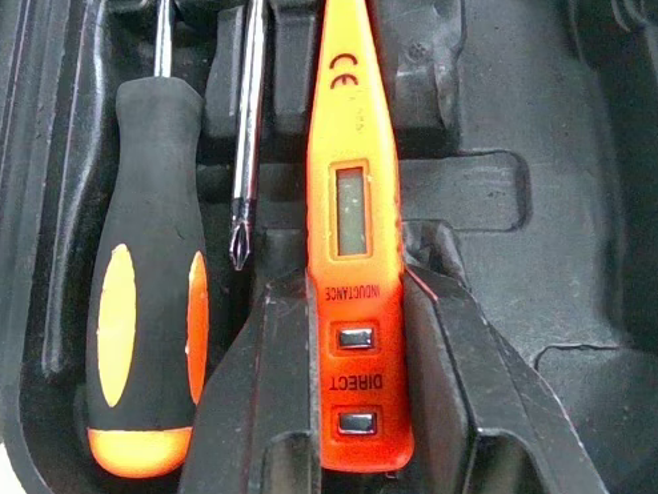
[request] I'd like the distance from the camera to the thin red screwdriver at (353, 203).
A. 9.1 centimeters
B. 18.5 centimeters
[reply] A. 9.1 centimeters
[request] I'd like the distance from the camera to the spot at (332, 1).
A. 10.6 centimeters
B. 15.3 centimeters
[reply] A. 10.6 centimeters
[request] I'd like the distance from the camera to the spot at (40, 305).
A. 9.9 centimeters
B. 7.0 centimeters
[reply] A. 9.9 centimeters
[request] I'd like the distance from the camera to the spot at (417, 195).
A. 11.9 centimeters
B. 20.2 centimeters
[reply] A. 11.9 centimeters
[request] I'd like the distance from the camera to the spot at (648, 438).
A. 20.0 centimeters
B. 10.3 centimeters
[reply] B. 10.3 centimeters
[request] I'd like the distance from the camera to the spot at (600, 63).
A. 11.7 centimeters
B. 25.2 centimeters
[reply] A. 11.7 centimeters
